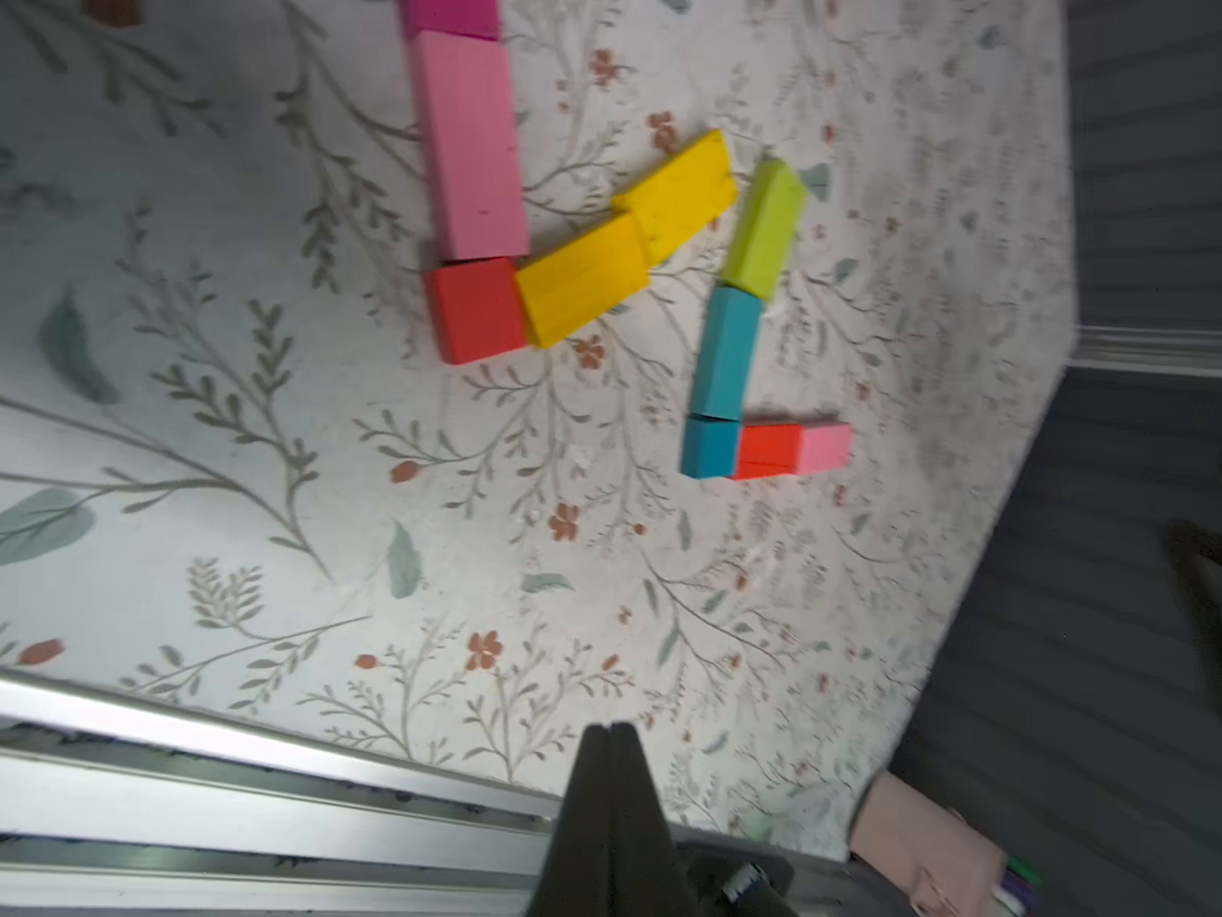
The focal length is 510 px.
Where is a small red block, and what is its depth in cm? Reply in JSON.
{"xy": [470, 288], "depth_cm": 17.5}
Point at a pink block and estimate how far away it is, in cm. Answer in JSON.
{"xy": [460, 68], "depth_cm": 15.9}
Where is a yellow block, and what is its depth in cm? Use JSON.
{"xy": [689, 192], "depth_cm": 22.3}
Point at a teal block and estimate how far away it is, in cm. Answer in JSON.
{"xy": [735, 310], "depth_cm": 25.6}
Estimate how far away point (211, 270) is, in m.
0.145
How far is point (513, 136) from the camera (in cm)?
17.4
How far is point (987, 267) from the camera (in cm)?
46.9
